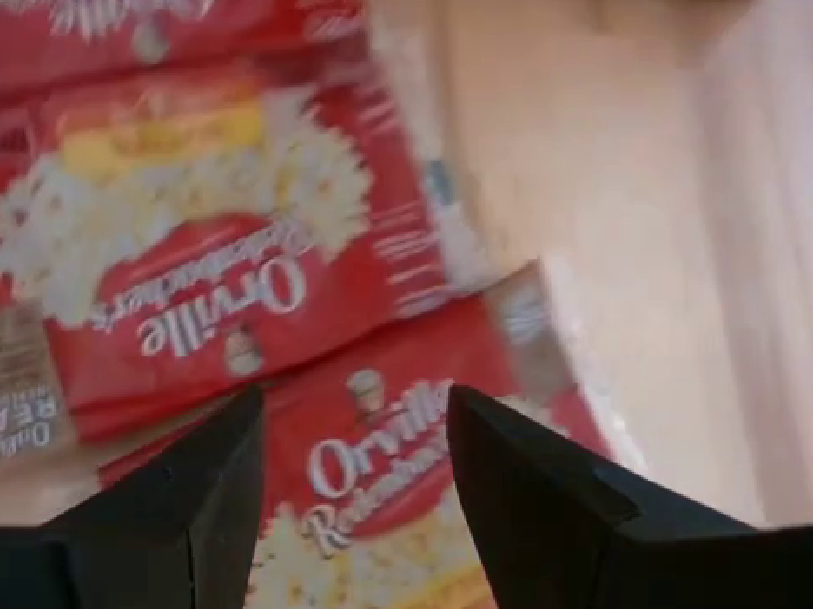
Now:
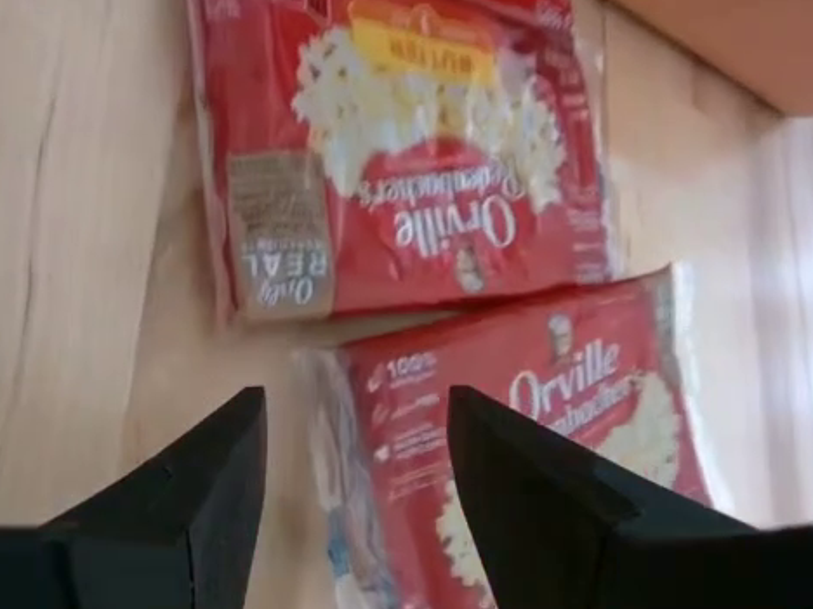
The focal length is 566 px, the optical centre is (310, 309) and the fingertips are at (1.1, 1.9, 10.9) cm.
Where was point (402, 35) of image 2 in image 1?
[127, 132]
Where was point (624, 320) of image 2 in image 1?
[457, 349]
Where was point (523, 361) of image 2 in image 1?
[320, 431]
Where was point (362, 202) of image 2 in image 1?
[96, 326]
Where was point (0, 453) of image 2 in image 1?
out of view
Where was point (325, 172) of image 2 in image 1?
[44, 313]
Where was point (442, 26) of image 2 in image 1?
[180, 100]
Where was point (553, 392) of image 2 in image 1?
[371, 451]
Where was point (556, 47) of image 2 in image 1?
[344, 60]
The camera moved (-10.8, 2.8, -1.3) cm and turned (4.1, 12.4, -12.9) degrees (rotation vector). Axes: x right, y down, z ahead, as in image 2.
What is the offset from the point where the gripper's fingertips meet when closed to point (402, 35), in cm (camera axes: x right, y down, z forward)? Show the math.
Same point in image 1: (127, 132)
Lens distortion: small
Without the rotation = (127, 132) rotated by (-4.1, -12.4, 12.9) degrees = (31, 109)
Parallax in x = 31 − 402 = -371 px
Pixels from centre = 31 − 310 = -279 px
Depth = (focal length × move right − pixels from centre × move ahead) / parallax = (566 × (-10.8) − (-279) × (-1.3)) / (-371) = (-6112.8 − 362.7) / (-371) = -6475.5 / (-371) = 17.5 cm
Right of the camera = (x − centre x) × depth / focal length = (402 − 310) × 17.5 / 566 = 2.8 cm
Down from the camera = (y − centre y) × depth / focal length = (35 − 309) × 17.5 / 566 = -8.5 cm
Offset = (right, down, depth) − fingertips = (2.8, -8.5, 17.5) − (1.1, 1.9, 10.9) = (1.7, -10.4, 6.6) cm
If I closed now, would that point be between the fingertips? no
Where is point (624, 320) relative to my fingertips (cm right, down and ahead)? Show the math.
Same point in image 1: (457, 349)
Lens distortion: small
Without the rotation = (457, 349) rotated by (-4.1, -12.4, 12.9) degrees = (316, 406)
Parallax in x = 316 − 624 = -308 px
Pixels from centre = 316 − 310 = 6 px
Depth = (focal length × move right − pixels from centre × move ahead) / parallax = (566 × (-10.8) − 6 × (-1.3)) / (-308) = (-6112.8 − (-7.8)) / (-308) = -6105 / (-308) = 19.8 cm
Right of the camera = (x − centre x) × depth / focal length = (624 − 310) × 19.8 / 566 = 11.0 cm
Down from the camera = (y − centre y) × depth / focal length = (320 − 309) × 19.8 / 566 = 0.4 cm
Offset = (right, down, depth) − fingertips = (11.0, 0.4, 19.8) − (1.1, 1.9, 10.9) = (9.9, -1.5, 8.9) cm
If I closed now, would that point be between the fingertips? no
